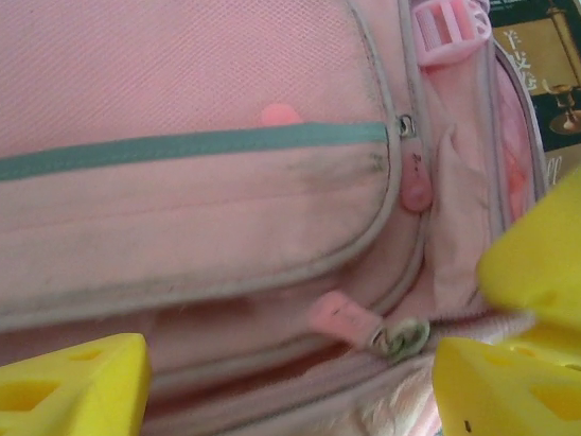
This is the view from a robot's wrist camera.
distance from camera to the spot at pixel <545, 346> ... 108mm.
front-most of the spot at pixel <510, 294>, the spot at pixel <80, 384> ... The spot at pixel <80, 384>.
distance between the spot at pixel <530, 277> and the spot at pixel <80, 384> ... 100mm.
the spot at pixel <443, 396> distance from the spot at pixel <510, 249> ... 40mm.
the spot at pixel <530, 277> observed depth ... 100mm.
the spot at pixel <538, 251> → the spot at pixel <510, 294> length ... 12mm.
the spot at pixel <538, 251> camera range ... 99mm.
